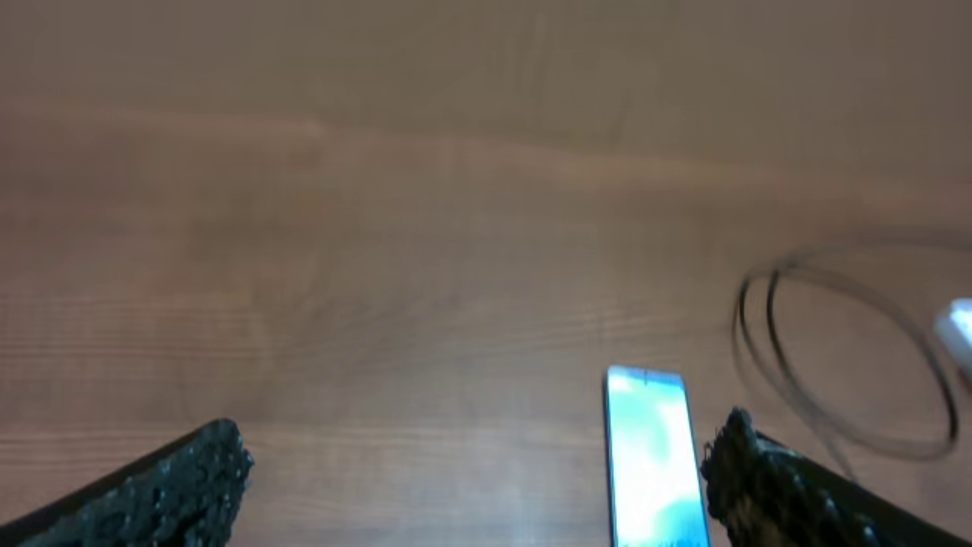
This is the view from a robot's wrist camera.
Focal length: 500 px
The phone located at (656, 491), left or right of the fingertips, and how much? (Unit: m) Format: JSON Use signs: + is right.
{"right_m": 0.136}

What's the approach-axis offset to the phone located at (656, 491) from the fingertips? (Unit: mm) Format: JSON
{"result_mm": 206}

